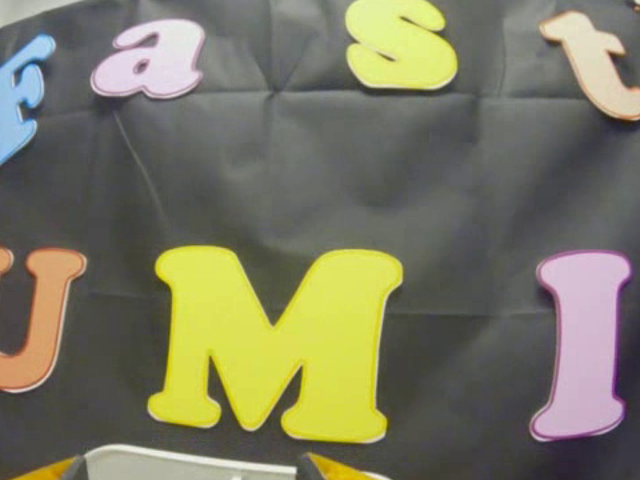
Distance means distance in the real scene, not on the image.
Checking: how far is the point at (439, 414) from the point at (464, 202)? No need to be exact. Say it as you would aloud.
Thirty-two centimetres
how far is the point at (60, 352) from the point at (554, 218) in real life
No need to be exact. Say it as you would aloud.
Seventy-nine centimetres
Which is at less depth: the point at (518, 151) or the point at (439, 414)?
The point at (439, 414)
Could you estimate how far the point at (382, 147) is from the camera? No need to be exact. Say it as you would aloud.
Sixty-two centimetres
